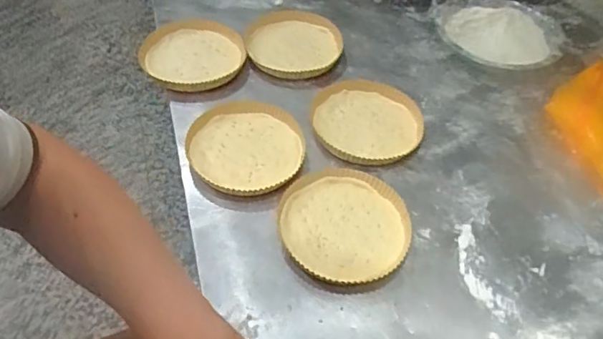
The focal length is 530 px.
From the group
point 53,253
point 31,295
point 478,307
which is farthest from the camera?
point 31,295

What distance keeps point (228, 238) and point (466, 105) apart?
0.40 meters

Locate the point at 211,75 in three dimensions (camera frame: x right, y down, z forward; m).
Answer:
(-0.132, -0.138, 0.771)

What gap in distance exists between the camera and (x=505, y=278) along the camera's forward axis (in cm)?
57.6

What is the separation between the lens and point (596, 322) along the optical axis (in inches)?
21.52

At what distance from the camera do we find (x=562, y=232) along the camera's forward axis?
62.4cm

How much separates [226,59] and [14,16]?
6.442 feet

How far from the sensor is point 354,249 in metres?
0.59

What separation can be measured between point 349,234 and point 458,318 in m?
0.14

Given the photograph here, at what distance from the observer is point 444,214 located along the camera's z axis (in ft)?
2.06

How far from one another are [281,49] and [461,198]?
1.263ft

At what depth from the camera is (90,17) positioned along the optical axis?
89.97 inches

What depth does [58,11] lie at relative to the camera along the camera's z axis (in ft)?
7.59

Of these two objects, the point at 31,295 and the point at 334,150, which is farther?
the point at 31,295

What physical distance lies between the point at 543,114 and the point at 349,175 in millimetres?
309

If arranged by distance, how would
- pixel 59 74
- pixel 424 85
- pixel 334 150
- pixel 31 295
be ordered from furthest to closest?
pixel 59 74
pixel 31 295
pixel 424 85
pixel 334 150

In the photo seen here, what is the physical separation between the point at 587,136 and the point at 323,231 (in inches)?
16.01

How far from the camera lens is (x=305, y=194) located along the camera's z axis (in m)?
0.63

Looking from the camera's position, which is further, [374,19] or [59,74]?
[59,74]

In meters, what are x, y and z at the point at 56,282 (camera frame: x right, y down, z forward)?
(-0.648, 0.301, 1.392)

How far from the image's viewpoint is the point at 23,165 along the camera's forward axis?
349 millimetres

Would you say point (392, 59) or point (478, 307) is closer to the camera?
point (478, 307)

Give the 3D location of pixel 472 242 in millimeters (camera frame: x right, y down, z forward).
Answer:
(198, 84, 609)
